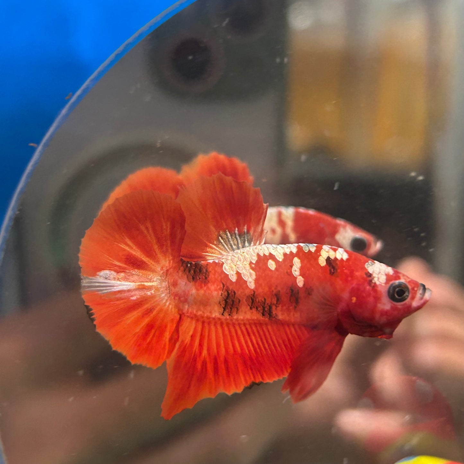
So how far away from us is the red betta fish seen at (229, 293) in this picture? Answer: 0.081 m.
